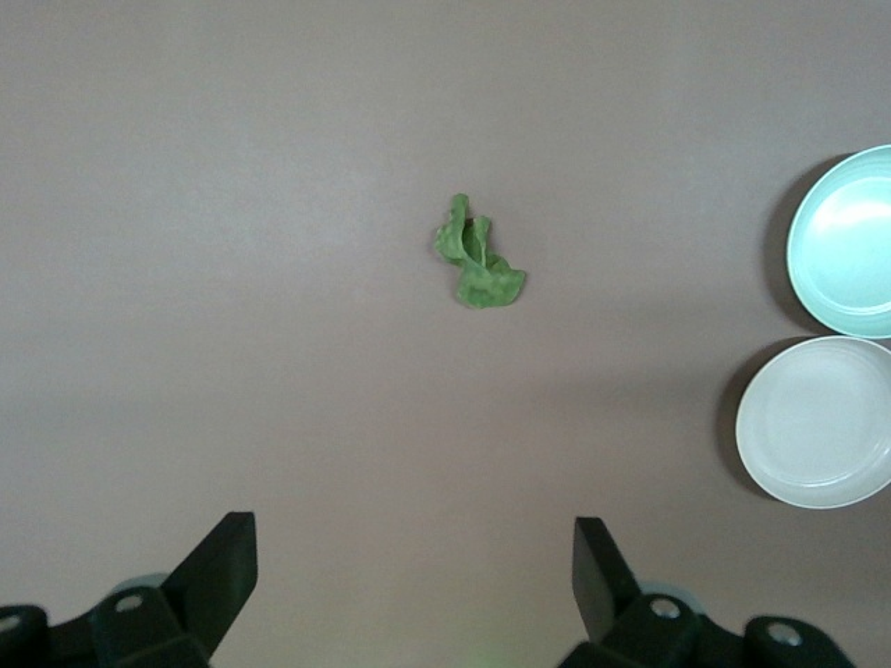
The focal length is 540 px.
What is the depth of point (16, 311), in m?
0.629
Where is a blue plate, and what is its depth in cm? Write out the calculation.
Location: (840, 235)
Edge pixels: (838, 164), (838, 331)
Size in the image = 331 - 164 = 167 px
Physical size ≈ 17.3 cm
Distance from the camera = focal length * physical size / size in the image = 540 * 17.3 / 167 = 55.9 cm
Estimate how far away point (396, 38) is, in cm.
56.2
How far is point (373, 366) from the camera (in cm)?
62.4
